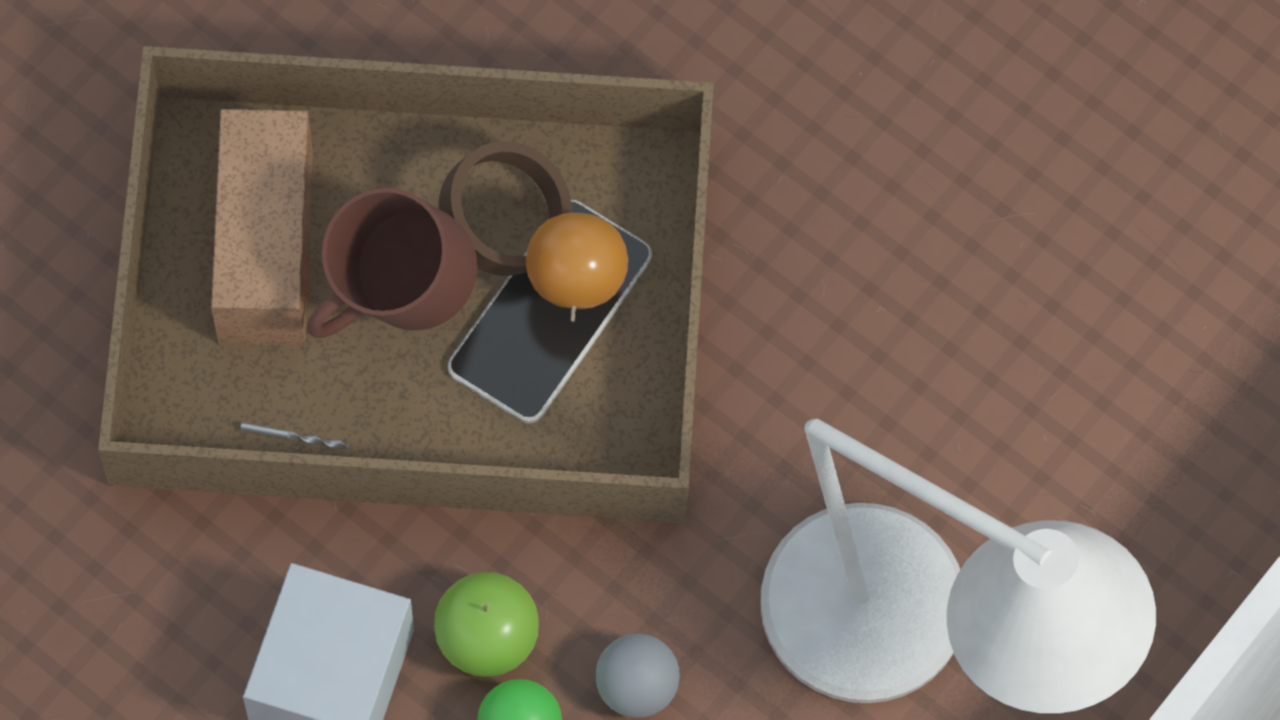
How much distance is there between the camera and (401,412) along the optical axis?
3.101 metres

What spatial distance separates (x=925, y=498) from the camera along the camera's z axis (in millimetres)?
2773

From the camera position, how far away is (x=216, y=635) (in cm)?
304.6

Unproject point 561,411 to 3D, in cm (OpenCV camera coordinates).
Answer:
(-5.5, 3.6, 310.3)

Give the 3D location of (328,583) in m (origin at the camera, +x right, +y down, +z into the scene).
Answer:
(-0.209, 0.150, 2.983)

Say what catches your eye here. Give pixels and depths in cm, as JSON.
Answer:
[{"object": "ball", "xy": [637, 675], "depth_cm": 298.3}]

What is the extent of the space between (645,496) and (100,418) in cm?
38.9

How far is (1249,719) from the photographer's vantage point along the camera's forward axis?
340.1cm

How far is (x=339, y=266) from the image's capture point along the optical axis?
303.8cm

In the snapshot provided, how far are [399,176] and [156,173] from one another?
6.79 inches

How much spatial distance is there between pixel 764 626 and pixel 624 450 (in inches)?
6.33

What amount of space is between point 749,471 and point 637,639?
16.5 cm

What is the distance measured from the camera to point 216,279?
3.056 meters

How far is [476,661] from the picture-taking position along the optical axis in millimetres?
2992

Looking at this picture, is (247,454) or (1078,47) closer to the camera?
(247,454)

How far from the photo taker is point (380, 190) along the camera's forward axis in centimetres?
300.4
